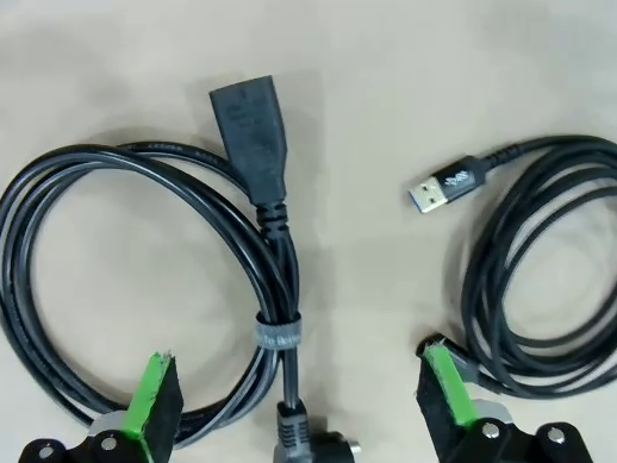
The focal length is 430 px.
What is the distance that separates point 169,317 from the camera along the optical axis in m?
0.189

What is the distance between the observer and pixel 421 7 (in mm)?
163

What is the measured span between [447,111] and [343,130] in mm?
47

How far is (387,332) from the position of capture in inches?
7.94

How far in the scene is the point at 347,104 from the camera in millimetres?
172

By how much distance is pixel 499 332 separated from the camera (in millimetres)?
201

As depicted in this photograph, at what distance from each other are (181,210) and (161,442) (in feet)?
0.323

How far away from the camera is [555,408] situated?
9.14 inches

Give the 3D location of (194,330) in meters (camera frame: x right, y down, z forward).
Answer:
(-0.053, 0.046, 0.192)

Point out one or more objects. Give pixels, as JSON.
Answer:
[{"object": "extension cord coil", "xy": [280, 264]}]

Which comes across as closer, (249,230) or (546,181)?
(249,230)

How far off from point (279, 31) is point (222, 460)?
0.718 feet

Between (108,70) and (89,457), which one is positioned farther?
(108,70)

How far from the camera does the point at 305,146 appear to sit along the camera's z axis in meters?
0.175

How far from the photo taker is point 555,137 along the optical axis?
0.181 m

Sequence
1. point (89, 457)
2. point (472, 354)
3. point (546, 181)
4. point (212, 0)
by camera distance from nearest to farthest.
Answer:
point (89, 457)
point (212, 0)
point (546, 181)
point (472, 354)

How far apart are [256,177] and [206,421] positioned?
0.376 feet

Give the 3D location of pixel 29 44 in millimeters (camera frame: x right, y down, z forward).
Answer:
(-122, -84, 150)
